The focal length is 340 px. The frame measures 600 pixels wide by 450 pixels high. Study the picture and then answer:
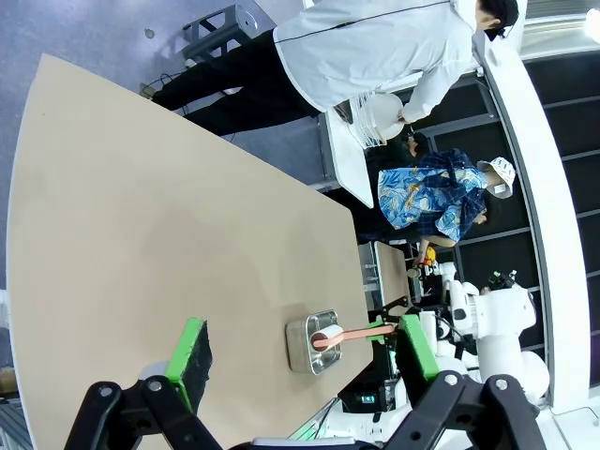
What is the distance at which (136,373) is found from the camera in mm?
347

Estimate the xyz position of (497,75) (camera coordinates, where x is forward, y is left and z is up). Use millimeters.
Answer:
(3900, -2800, 2186)

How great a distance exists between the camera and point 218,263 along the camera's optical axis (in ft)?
1.761

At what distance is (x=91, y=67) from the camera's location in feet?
3.799

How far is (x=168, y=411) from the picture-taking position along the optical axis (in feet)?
0.277

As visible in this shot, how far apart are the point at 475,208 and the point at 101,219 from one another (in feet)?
6.109

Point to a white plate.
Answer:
(380, 116)

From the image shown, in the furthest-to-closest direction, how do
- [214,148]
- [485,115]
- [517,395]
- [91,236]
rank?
[485,115] → [214,148] → [91,236] → [517,395]

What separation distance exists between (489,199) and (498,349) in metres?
1.493

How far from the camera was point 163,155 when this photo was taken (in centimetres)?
46.6

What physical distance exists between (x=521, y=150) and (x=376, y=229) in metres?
3.129

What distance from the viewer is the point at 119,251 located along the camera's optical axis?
36.8cm

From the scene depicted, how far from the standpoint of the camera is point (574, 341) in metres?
3.118

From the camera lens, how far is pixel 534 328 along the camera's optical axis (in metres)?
3.607

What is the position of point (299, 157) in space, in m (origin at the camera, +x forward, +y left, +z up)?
(3.087, -0.007, 0.665)

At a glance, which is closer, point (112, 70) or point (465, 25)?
point (465, 25)

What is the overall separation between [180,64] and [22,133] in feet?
5.727

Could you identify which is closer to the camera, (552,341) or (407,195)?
(407,195)
